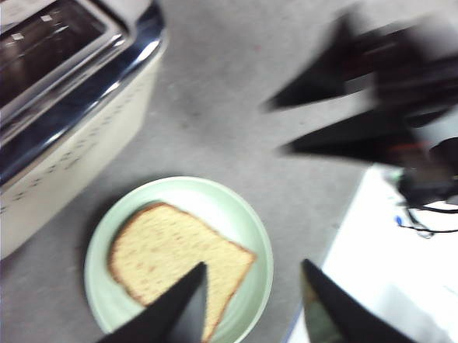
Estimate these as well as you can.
Q1. Report the toaster at pixel x=61, y=154's offset above or below the gripper's aim line in the gripper frame.
A1. up by 0.006 meters

Q2. The toaster at pixel x=61, y=154 sits on which side of the fingers, left or right?
A2. left

Q3. Is the plate at pixel x=233, y=209 within 0.05 meters of the gripper's line of approach?
A3. nope

